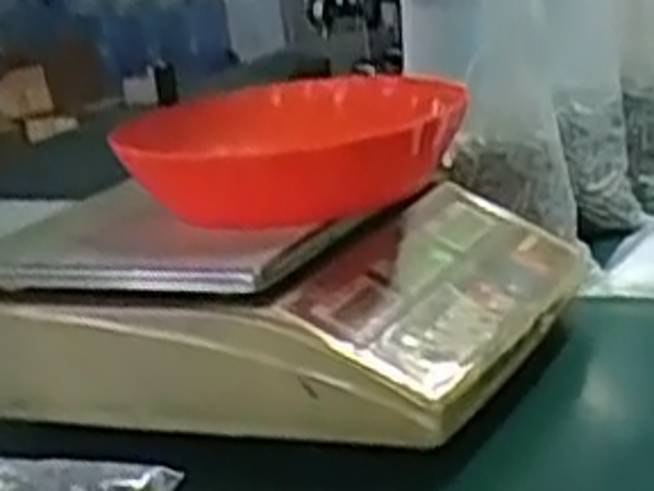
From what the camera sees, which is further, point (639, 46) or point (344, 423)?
point (639, 46)

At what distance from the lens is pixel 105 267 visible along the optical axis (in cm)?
72.5

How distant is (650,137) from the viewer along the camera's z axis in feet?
3.655

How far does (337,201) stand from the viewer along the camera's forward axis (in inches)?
30.21

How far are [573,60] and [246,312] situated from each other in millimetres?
446

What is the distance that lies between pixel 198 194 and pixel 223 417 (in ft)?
0.444

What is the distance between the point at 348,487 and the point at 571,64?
45.5 centimetres

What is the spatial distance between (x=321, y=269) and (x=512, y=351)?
11.3 centimetres

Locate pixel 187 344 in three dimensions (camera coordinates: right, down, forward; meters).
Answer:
(-0.072, 0.051, 0.715)

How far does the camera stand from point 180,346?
2.353 ft

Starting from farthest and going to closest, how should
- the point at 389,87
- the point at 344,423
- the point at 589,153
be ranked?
the point at 589,153, the point at 389,87, the point at 344,423

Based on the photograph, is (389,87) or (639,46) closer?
(389,87)

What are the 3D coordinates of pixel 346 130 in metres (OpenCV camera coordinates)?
(0.013, -0.075, 0.900)

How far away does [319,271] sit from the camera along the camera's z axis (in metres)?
0.740

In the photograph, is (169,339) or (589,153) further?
(589,153)

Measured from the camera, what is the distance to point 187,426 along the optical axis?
2.420 ft

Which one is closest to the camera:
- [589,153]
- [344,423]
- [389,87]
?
[344,423]

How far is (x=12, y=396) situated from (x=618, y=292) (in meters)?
0.393

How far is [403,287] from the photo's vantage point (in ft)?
2.542

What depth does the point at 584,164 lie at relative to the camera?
1.024 metres

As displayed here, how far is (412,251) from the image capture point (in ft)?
2.649

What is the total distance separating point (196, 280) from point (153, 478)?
206mm

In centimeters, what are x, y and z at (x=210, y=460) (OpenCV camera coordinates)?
(-6.3, 11.6, 74.5)
